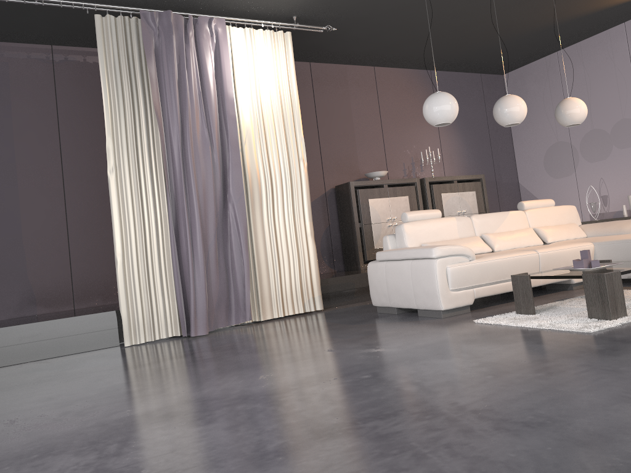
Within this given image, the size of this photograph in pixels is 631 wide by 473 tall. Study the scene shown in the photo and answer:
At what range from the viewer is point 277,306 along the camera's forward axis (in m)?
5.17

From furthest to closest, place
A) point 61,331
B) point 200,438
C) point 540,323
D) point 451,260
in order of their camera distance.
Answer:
point 61,331, point 451,260, point 540,323, point 200,438

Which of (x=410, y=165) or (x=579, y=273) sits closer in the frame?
(x=579, y=273)

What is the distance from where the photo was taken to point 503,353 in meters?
2.70

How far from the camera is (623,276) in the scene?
15.3 feet

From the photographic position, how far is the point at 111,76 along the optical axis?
4.70m

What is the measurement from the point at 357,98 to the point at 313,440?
235 inches

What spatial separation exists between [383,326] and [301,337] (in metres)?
0.61

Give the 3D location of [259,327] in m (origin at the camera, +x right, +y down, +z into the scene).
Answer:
(-0.48, 1.02, 4.70)

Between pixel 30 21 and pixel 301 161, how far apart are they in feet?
9.24

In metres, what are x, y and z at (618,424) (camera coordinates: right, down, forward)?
(0.90, 0.64, 1.63)

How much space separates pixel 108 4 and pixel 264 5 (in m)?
1.42

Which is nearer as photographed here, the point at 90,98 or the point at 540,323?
the point at 540,323

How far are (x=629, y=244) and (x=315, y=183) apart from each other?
3.53m

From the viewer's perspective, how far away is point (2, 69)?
5.35 meters

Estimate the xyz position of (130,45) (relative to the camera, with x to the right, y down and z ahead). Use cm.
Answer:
(-162, -145, 480)

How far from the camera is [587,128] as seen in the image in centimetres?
746

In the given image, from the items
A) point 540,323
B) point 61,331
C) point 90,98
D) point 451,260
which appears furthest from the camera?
point 90,98

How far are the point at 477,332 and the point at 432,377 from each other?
1.03m

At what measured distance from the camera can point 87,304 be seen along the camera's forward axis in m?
5.46

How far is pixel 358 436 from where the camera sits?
178 cm

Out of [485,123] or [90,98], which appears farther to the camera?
[485,123]

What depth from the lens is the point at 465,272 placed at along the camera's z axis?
13.5 feet
